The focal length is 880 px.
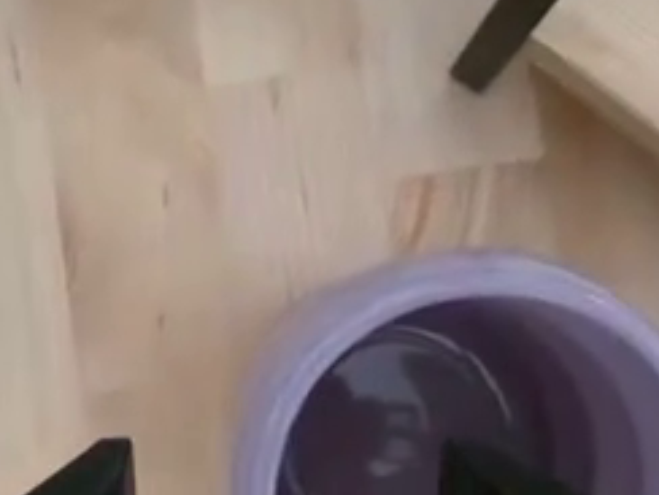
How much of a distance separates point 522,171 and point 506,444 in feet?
0.257

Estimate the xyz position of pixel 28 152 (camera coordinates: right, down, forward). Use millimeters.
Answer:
(-88, -28, 248)

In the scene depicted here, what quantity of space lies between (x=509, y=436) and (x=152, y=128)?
131 mm

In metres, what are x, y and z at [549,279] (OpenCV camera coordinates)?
(0.035, 0.006, 0.149)

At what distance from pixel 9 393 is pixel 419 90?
147 mm

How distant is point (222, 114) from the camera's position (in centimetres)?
25.4

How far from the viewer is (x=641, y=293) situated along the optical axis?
0.260 meters

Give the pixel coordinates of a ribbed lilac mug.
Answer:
[384, 436]

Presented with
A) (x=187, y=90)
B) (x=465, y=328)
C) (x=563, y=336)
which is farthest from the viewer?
(x=187, y=90)

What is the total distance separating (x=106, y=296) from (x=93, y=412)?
34mm

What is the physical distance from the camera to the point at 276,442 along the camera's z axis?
0.138 m

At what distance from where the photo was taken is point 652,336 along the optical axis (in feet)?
0.489

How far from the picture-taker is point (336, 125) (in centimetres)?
25.7

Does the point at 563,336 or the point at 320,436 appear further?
the point at 320,436

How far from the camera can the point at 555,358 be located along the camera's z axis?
7.33 inches

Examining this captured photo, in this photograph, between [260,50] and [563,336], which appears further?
[260,50]

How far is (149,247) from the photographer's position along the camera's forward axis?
24.8 centimetres

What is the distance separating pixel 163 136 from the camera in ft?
0.827
